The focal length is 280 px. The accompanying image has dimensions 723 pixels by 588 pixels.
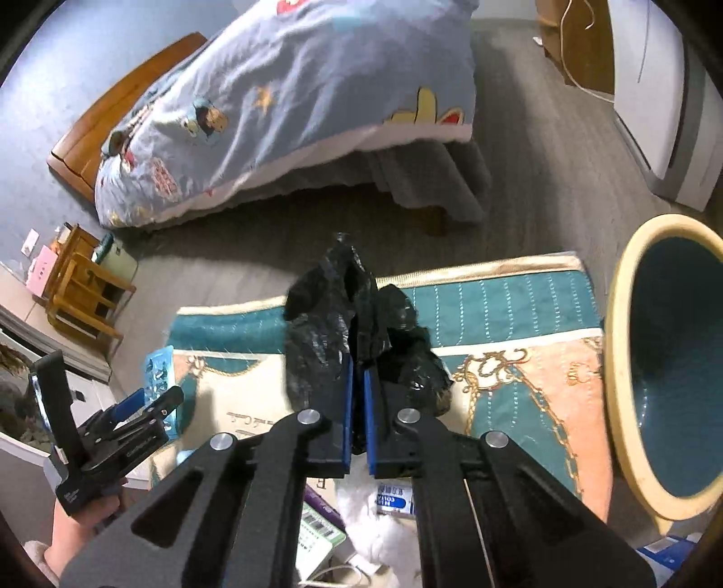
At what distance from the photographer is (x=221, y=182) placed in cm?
49.3

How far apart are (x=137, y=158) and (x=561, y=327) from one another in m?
1.075

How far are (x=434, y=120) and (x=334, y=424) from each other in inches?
10.27

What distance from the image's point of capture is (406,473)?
0.216ft

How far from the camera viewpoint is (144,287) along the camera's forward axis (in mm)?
1039

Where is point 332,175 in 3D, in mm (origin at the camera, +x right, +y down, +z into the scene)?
(-43, -205, 442)

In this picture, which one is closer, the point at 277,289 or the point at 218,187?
the point at 218,187

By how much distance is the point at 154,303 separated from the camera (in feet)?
3.009

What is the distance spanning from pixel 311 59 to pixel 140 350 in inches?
44.01

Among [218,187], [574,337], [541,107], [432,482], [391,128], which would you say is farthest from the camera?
[541,107]

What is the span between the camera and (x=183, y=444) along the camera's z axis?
0.843 feet

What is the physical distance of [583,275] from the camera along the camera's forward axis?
17.0cm

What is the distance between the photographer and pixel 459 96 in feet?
0.656

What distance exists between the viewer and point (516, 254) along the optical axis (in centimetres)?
44.0

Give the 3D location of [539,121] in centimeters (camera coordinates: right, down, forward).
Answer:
(52.6, -50.4, 55.6)

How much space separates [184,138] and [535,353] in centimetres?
69.6

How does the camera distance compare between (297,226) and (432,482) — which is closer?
(432,482)
